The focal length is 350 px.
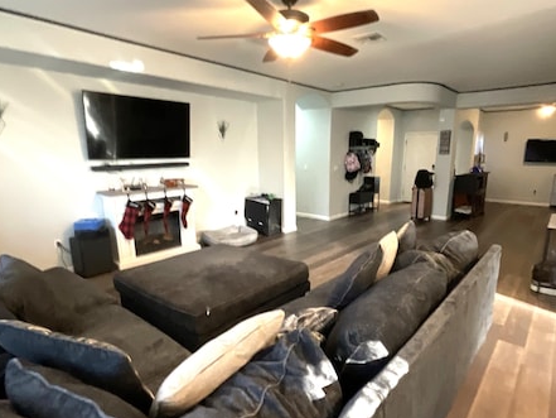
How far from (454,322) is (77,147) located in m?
4.22

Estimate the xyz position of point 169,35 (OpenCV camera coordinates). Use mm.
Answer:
(-1054, -1692, 3570)

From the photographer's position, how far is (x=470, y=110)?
740 cm

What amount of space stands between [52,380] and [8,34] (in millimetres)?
3343

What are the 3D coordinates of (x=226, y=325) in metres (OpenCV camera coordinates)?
(-0.32, 0.73, 2.17)

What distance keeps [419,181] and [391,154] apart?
2.57m

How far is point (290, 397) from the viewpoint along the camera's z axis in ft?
3.03

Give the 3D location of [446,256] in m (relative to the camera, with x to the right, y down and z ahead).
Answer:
(0.99, 0.28, 1.97)

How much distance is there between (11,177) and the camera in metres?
3.77

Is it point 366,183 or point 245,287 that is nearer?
point 245,287

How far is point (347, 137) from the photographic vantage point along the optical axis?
7.15m

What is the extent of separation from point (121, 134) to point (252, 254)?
246 cm

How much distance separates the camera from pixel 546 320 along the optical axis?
2737 millimetres

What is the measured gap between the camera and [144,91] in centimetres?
462

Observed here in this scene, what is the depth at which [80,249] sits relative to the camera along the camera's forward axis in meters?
3.93

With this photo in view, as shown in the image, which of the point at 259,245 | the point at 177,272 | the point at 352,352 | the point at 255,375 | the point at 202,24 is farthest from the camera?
the point at 259,245

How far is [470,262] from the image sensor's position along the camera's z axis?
6.97 ft

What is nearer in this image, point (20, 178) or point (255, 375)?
point (255, 375)

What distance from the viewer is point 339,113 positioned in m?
6.82

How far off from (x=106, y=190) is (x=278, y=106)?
2.80 meters

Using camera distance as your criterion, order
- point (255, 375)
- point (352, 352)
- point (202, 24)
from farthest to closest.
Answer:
point (202, 24), point (352, 352), point (255, 375)

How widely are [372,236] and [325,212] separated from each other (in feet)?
5.24

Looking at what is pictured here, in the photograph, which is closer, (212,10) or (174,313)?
(174,313)
